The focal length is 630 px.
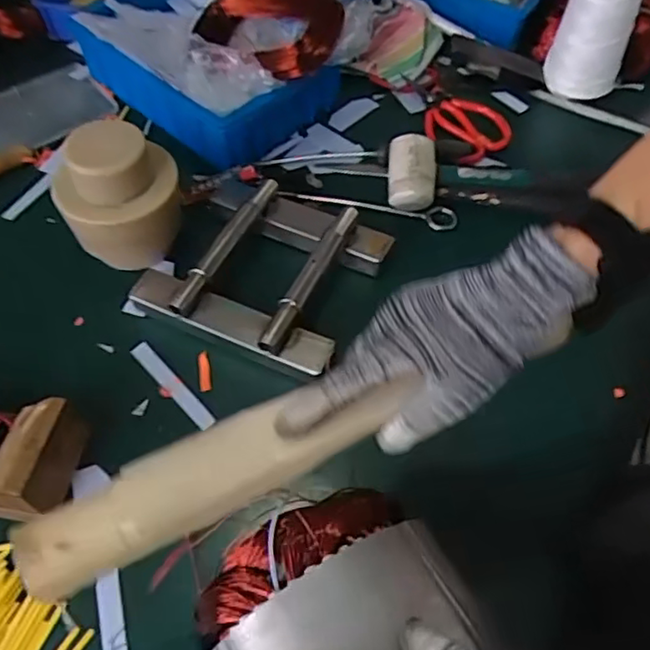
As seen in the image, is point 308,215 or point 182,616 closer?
point 182,616

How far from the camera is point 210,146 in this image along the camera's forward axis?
2.255ft

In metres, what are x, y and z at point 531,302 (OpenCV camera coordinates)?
(0.112, -0.012, 0.340)

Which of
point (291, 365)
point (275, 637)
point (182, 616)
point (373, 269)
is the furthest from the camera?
point (373, 269)

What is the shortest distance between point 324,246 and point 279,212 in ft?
0.26

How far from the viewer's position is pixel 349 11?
71.2 centimetres

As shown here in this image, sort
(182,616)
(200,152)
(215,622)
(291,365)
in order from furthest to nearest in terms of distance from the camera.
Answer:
(200,152)
(291,365)
(182,616)
(215,622)

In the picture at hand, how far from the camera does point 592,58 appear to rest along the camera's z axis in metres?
0.73

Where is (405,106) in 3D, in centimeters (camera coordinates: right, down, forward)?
(9.8, -26.5, 76.5)

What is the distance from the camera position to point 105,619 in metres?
0.44

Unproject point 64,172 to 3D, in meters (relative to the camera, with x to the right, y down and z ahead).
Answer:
(-0.218, -0.127, 0.526)

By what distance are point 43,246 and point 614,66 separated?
2.208ft

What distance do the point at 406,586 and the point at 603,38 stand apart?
26.22 inches

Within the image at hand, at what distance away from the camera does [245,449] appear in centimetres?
33.3

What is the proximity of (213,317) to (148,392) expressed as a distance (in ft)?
0.28

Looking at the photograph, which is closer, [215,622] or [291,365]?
[215,622]

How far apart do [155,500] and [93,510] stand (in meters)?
0.03

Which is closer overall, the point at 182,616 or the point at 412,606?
the point at 412,606

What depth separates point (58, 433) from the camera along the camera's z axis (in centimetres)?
47.1

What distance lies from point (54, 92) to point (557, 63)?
1.956ft

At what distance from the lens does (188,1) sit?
0.76m

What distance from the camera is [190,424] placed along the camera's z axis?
1.757 ft

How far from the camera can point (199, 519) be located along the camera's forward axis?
328 millimetres
